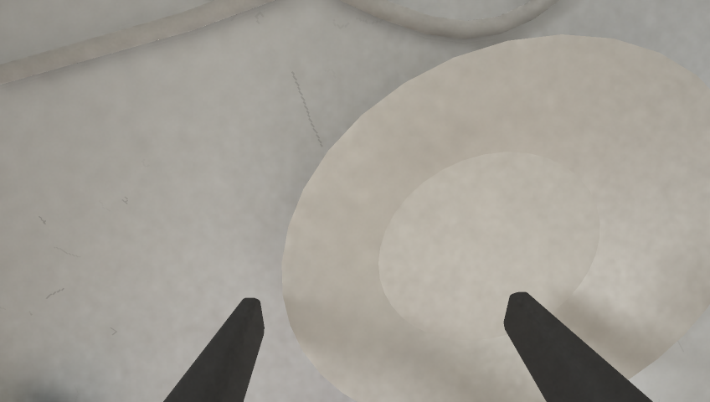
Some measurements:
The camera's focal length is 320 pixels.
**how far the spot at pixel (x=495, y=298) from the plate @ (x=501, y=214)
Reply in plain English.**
I'd say 0.036 metres.

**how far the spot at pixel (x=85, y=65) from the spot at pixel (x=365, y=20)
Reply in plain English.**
I'd say 0.078 metres.

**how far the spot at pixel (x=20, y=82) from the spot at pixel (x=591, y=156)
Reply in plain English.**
I'd say 0.166 metres.

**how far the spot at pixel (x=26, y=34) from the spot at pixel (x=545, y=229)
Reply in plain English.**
I'd say 0.164 metres.

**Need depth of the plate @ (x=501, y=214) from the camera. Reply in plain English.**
Around 0.107 metres.

